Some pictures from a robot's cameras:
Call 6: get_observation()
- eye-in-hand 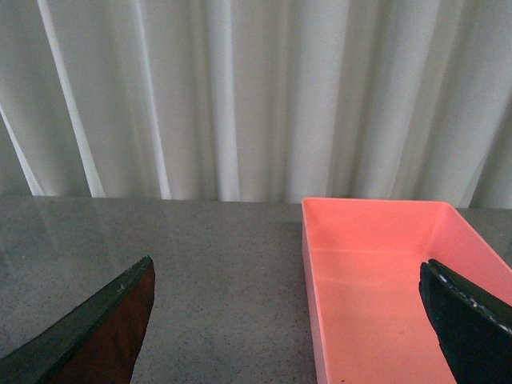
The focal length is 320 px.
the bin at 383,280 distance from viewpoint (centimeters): 50.3
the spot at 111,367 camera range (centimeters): 7.6
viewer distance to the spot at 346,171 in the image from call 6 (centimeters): 73.4
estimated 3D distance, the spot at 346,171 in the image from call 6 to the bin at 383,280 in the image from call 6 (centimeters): 29.9
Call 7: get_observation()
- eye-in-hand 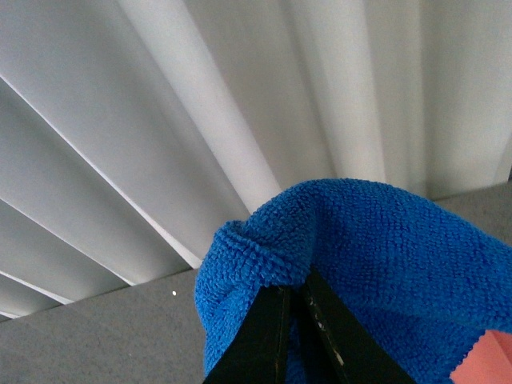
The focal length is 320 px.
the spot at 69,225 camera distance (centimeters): 48.5
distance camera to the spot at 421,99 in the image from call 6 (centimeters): 58.8
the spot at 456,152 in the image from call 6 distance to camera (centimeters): 64.5
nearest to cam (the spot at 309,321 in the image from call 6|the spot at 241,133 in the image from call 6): spot at 309,321 in the image from call 6
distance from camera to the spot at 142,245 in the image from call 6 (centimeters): 58.5
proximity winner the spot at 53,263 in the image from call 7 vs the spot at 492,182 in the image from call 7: spot at 492,182 in the image from call 7
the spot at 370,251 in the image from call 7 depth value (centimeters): 11.3
